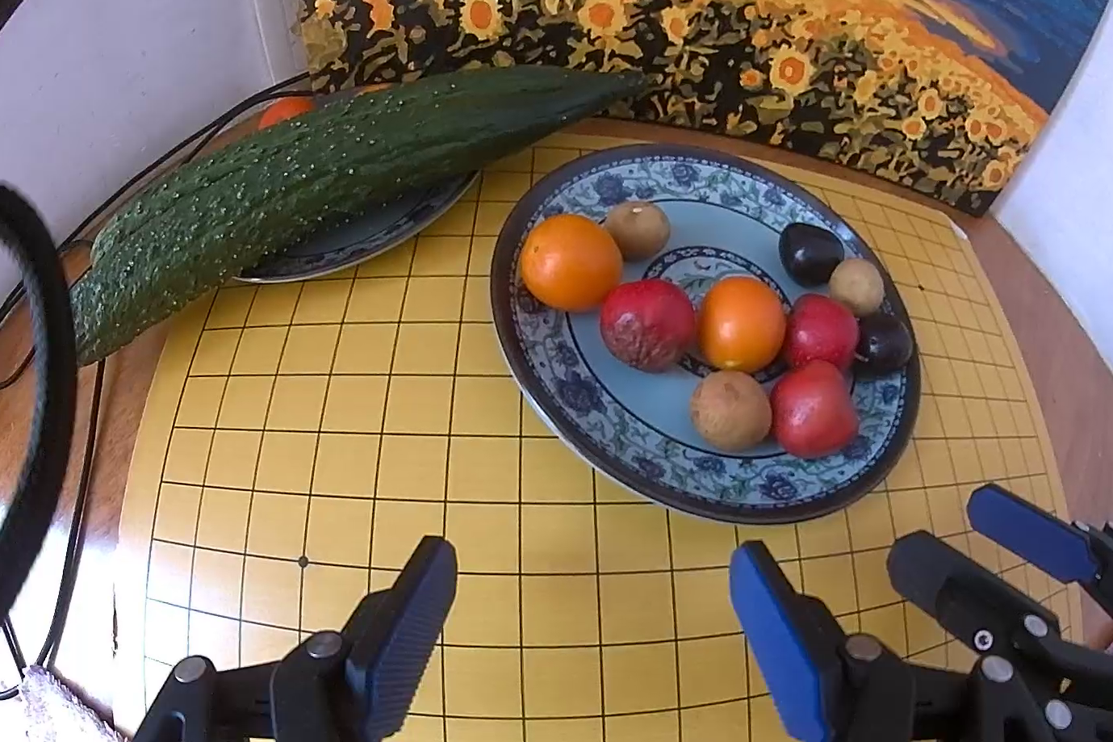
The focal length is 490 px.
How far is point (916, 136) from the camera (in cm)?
23.7
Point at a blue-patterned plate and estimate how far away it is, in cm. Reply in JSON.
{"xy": [621, 417], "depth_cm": 16.0}
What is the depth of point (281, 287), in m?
0.174
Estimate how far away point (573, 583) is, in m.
0.144
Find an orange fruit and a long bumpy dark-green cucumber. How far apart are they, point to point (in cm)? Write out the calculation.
Orange fruit: at (572, 261), depth ≈ 15.1 cm
Long bumpy dark-green cucumber: at (249, 199), depth ≈ 12.9 cm
Gap in the image plane ≈ 11.5 cm
Depth gap = 15.1 - 12.9 = 2.2 cm
Distance = sqrt(gap in the image plane^2 + depth gap^2) = sqrt(11.5^2 + 2.2^2) = 11.7 cm
